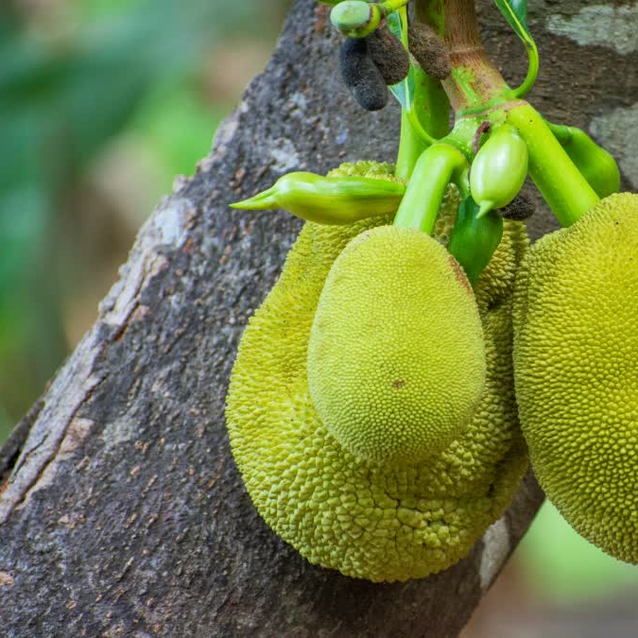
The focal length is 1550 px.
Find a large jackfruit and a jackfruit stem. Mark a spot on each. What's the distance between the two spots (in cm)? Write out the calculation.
Large jackfruit: at (344, 483), depth ≈ 113.2 cm
Jackfruit stem: at (552, 167), depth ≈ 117.3 cm
Offset in the image plane ≈ 28.1 cm
Depth offset = 117.3 - 113.2 = 4.1 cm
Straight-line distance = √(offset in the image plane² + depth offset²) = √(28.1² + 4.1²) = 28.4 cm
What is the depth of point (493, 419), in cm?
117.4
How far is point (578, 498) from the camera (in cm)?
113.3
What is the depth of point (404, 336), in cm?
103.2
